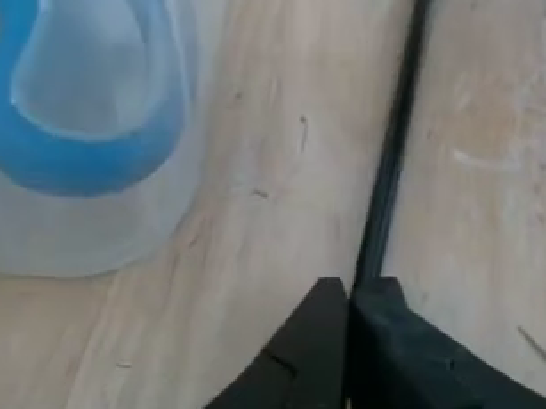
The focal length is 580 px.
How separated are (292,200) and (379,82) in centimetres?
3.7

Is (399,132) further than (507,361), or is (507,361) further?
(399,132)

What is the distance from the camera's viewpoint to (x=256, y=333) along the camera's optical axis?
11.4 centimetres

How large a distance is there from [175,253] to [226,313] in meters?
0.02

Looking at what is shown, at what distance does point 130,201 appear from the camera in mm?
116

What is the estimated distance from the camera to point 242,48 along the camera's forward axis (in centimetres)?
14.5

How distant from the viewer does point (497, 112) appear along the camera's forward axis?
0.13 metres

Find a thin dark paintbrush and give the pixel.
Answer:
[399,121]

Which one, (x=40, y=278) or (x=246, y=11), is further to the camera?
(x=246, y=11)

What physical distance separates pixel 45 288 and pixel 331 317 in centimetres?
6.7

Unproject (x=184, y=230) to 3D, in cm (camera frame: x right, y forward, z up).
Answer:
(-1.9, 12.5, -0.6)

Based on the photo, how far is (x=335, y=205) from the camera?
0.12 m

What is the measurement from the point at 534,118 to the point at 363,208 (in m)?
0.04

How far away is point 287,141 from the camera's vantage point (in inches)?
5.21

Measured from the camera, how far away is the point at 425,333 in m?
0.08

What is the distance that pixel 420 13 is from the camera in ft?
0.47

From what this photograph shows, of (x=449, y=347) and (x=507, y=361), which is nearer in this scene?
(x=449, y=347)

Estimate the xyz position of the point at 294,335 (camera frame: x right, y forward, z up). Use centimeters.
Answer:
(0.3, 8.0, -1.8)
